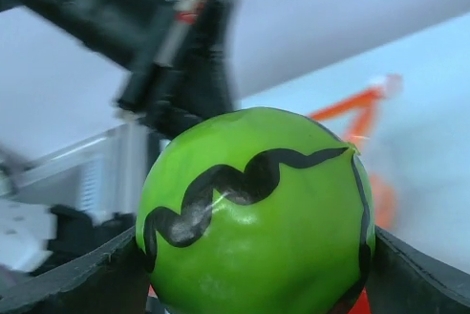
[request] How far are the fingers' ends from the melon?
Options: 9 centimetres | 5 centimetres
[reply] 5 centimetres
